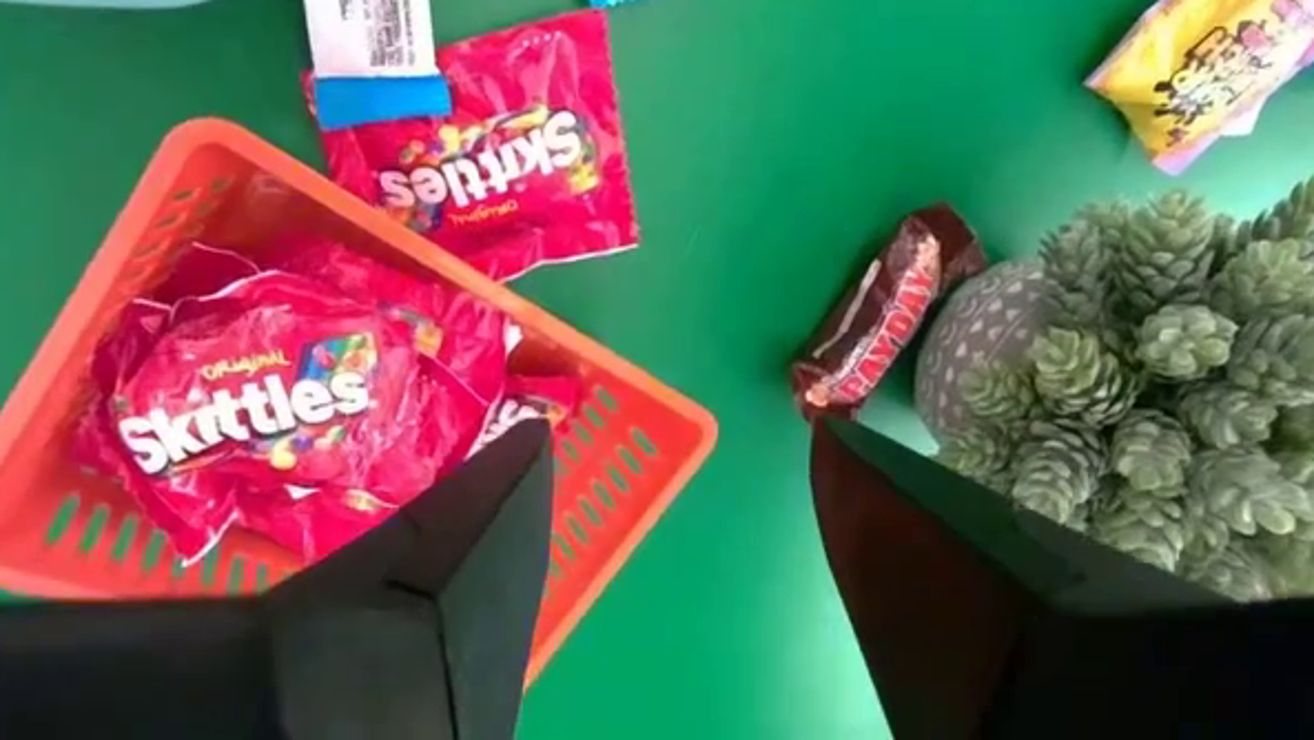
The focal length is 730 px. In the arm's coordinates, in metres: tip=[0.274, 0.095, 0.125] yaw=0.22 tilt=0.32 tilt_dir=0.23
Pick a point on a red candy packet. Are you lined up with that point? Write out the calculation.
Red candy packet: at (501, 176)
Where the gripper would land: (556, 314)
Offset right in the picture ~ -0.005 m
Offset up in the picture ~ 0.028 m
Picture right, in the arm's axes = (cos(yaw), sin(yaw)) = (cos(0.22), sin(0.22)) = (0.976, 0.218)
Picture up, in the arm's axes = (-sin(yaw), cos(yaw)) = (-0.218, 0.976)
Move = offset right * picture right + offset up * picture up = -0.005 * (0.976, 0.218) + 0.028 * (-0.218, 0.976) = (-0.011, 0.026) m
New position = tip + move = (0.274, 0.095) + (-0.011, 0.026) = (0.263, 0.121) m
Distance to move = sqrt((-0.011)**2 + 0.026**2) = 0.028 m
Lined up (within 0.02 m)? 0.028 >= 0.02, so no
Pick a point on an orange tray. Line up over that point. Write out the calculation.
Orange tray: at (38, 530)
Where the gripper would land: (556, 314)
Offset right in the picture ~ -0.120 m
Offset up in the picture ~ -0.043 m
Picture right, in the arm's axes = (cos(yaw), sin(yaw)) = (cos(0.22), sin(0.22)) = (0.976, 0.218)
Picture up, in the arm's axes = (-sin(yaw), cos(yaw)) = (-0.218, 0.976)
Move = offset right * picture right + offset up * picture up = -0.120 * (0.976, 0.218) + (-0.043) * (-0.218, 0.976) = (-0.108, -0.068) m
New position = tip + move = (0.274, 0.095) + (-0.108, -0.068) = (0.166, 0.027) m
Distance to move = sqrt((-0.108)**2 + (-0.068)**2) = 0.128 m
Lined up before the move (within 0.02 m)? 0.128 >= 0.02, so no
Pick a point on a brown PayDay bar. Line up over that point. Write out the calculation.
Brown PayDay bar: at (933, 255)
Where the gripper would land: (556, 314)
Offset right in the picture ~ 0.154 m
Offset up in the picture ~ -0.007 m, ignoring height (the point only appears above the landing spot because of the viewpoint)
Picture right, in the arm's axes = (cos(yaw), sin(yaw)) = (cos(0.22), sin(0.22)) = (0.976, 0.218)
Picture up, in the arm's axes = (-sin(yaw), cos(yaw)) = (-0.218, 0.976)
Move = offset right * picture right + offset up * picture up = 0.154 * (0.976, 0.218) + (-0.007) * (-0.218, 0.976) = (0.152, 0.027) m
New position = tip + move = (0.274, 0.095) + (0.152, 0.027) = (0.426, 0.122) m
Distance to move = sqrt(0.152**2 + 0.027**2) = 0.154 m
Lined up before the move (within 0.02 m)? 0.154 >= 0.02, so no
